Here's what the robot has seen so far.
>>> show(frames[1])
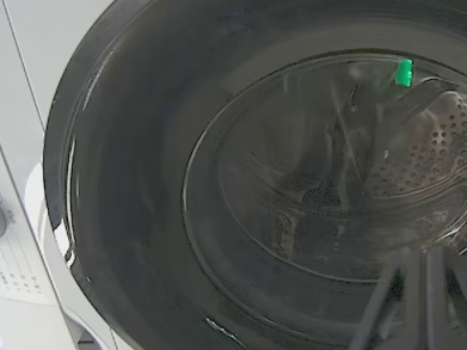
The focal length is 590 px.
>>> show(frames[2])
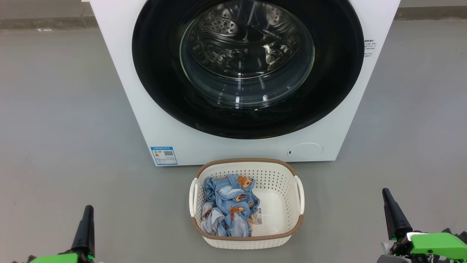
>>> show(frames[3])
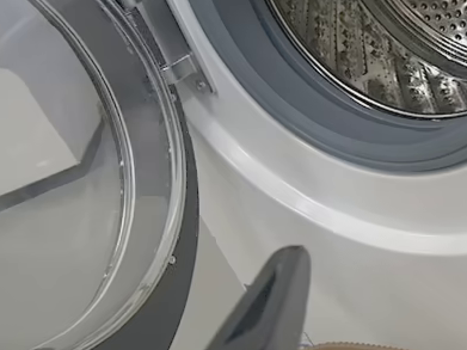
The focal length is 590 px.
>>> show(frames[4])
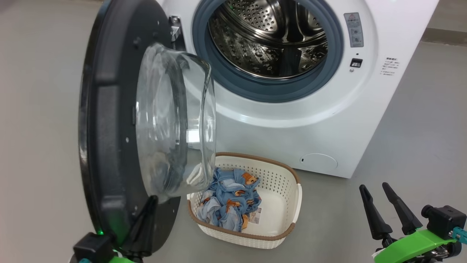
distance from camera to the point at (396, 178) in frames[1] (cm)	47.7
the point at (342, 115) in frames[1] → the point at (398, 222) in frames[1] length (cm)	11.6
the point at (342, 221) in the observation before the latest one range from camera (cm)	54.0
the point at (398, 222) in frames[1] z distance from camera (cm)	49.7
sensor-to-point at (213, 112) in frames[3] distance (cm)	57.8
